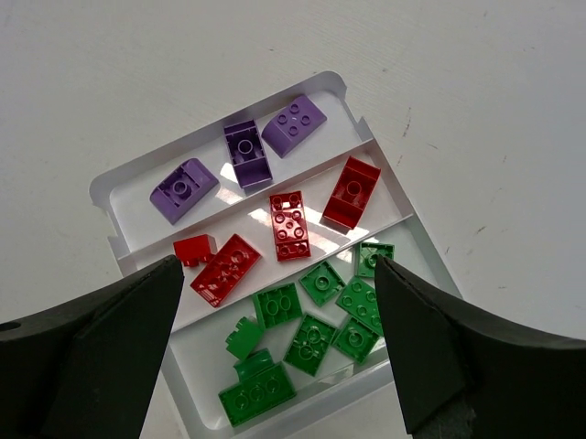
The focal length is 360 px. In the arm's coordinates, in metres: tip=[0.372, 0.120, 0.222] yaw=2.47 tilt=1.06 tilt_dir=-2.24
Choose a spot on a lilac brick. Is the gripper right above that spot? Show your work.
Lilac brick: at (244, 145)
Going straight down, the gripper lands at: (287, 277)
Gap right in the picture ~ -0.041 m
Gap up in the picture ~ 0.121 m
Picture right, in the arm's axes = (cos(yaw), sin(yaw)) = (cos(2.47), sin(2.47)) = (-0.783, 0.622)
Picture up, in the arm's axes = (-sin(yaw), cos(yaw)) = (-0.622, -0.783)
Move = gap right * picture right + gap up * picture up = -0.041 * (-0.783, 0.622) + 0.121 * (-0.622, -0.783) = (-0.043, -0.120) m
Target = tip + move = (0.372, 0.120) + (-0.043, -0.120) = (0.329, 0.000) m
Length of the move = sqrt((-0.043)**2 + (-0.120)**2) = 0.127 m
Lined up (within 0.02 m)? 0.127 >= 0.02, so no
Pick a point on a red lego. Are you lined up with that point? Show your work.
Red lego: at (354, 187)
Going straight down, the gripper lands at: (287, 277)
Gap right in the picture ~ 0.060 m
Gap up in the picture ~ 0.081 m
Picture right, in the arm's axes = (cos(yaw), sin(yaw)) = (cos(2.47), sin(2.47)) = (-0.783, 0.622)
Picture up, in the arm's axes = (-sin(yaw), cos(yaw)) = (-0.622, -0.783)
Move = gap right * picture right + gap up * picture up = 0.060 * (-0.783, 0.622) + 0.081 * (-0.622, -0.783) = (-0.097, -0.026) m
Target = tip + move = (0.372, 0.120) + (-0.097, -0.026) = (0.275, 0.094) m
Length of the move = sqrt((-0.097)**2 + (-0.026)**2) = 0.100 m
Lined up (within 0.02 m)? 0.100 >= 0.02, so no
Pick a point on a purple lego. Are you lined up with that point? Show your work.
Purple lego: at (189, 182)
Going straight down, the gripper lands at: (287, 277)
Gap right in the picture ~ -0.096 m
Gap up in the picture ~ 0.091 m
Picture right, in the arm's axes = (cos(yaw), sin(yaw)) = (cos(2.47), sin(2.47)) = (-0.783, 0.622)
Picture up, in the arm's axes = (-sin(yaw), cos(yaw)) = (-0.622, -0.783)
Move = gap right * picture right + gap up * picture up = -0.096 * (-0.783, 0.622) + 0.091 * (-0.622, -0.783) = (0.019, -0.131) m
Target = tip + move = (0.372, 0.120) + (0.019, -0.131) = (0.391, -0.011) m
Length of the move = sqrt(0.019**2 + (-0.131)**2) = 0.132 m
Lined up (within 0.02 m)? 0.132 >= 0.02, so no
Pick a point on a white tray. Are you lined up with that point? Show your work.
White tray: at (198, 363)
Going straight down, the gripper lands at: (287, 277)
Gap right in the picture ~ -0.085 m
Gap up in the picture ~ -0.081 m
Picture right, in the arm's axes = (cos(yaw), sin(yaw)) = (cos(2.47), sin(2.47)) = (-0.783, 0.622)
Picture up, in the arm's axes = (-sin(yaw), cos(yaw)) = (-0.622, -0.783)
Move = gap right * picture right + gap up * picture up = -0.085 * (-0.783, 0.622) + (-0.081) * (-0.622, -0.783) = (0.117, 0.011) m
Target = tip + move = (0.372, 0.120) + (0.117, 0.011) = (0.489, 0.131) m
Length of the move = sqrt(0.117**2 + 0.011**2) = 0.118 m
Lined up (within 0.02 m)? 0.118 >= 0.02, so no
